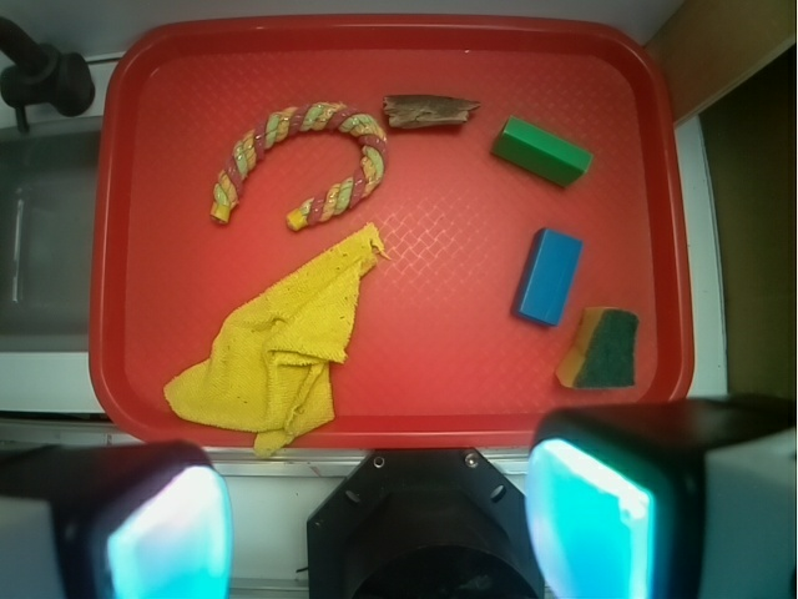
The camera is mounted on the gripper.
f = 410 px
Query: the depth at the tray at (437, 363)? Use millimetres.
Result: 281 mm or so.
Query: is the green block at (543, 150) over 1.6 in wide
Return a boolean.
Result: False
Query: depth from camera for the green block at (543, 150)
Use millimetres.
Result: It's roughly 269 mm from the lens.
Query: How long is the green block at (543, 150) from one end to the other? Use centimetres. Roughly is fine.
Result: Probably 6 cm.
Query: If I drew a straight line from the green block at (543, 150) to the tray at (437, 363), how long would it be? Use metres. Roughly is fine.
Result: It's about 0.16 m.
